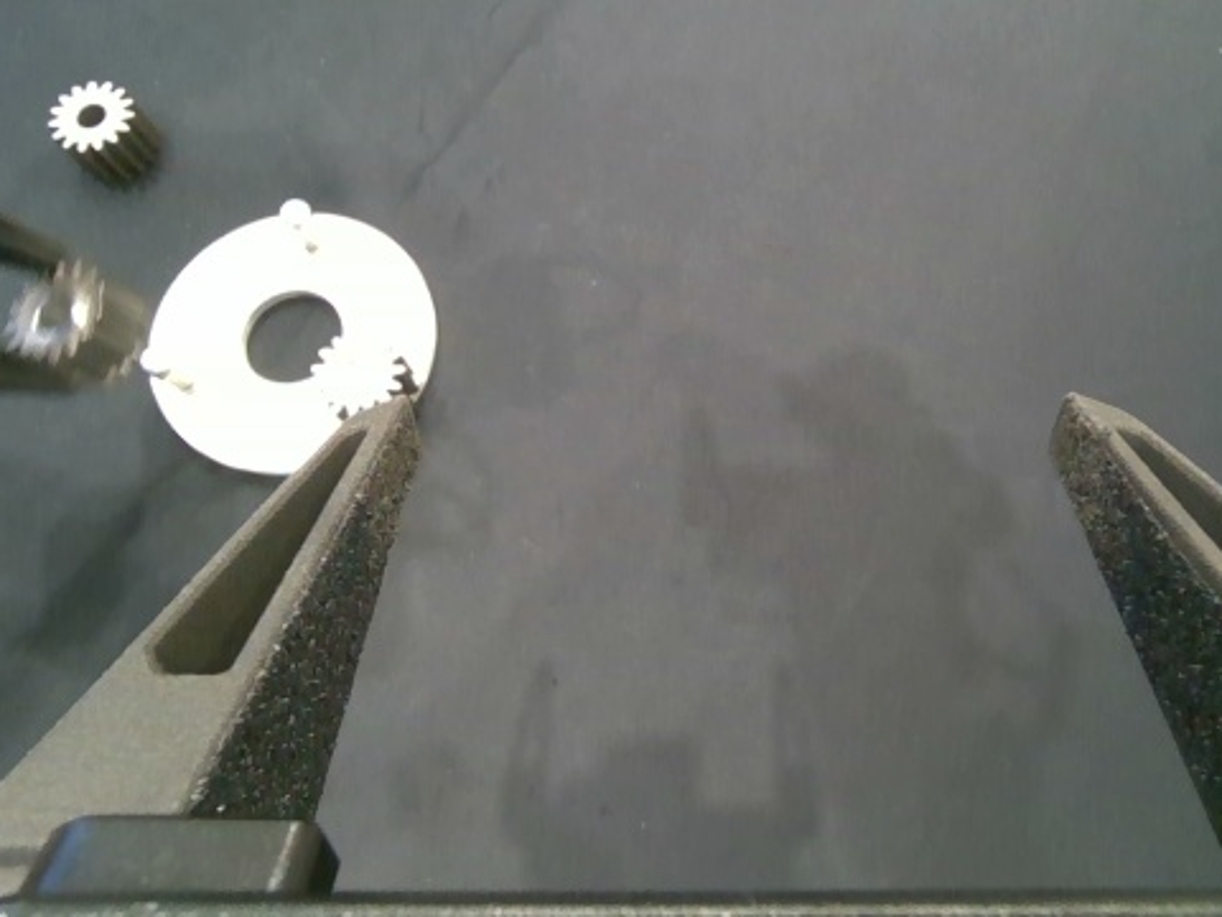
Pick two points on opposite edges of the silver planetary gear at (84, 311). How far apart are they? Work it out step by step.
Actual size ≈ 3.5 cm
Edge pixels: (57, 367), (100, 281)
Size in pixels = sqrt((100 - 57)^2 + (367 - 281)^2) = 96 px
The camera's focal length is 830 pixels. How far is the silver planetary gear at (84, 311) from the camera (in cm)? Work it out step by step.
Distance from the camera = focal length * actual size / size in pixels = 830 * 3.5 / 96 = 30.3 cm
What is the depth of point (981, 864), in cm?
34.7
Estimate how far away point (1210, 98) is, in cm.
45.9
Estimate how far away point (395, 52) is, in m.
0.461
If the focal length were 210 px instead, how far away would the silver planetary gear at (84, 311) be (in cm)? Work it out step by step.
Distance from the camera = focal length * actual size / size in pixels = 210 * 3.5 / 96 = 7.7 cm
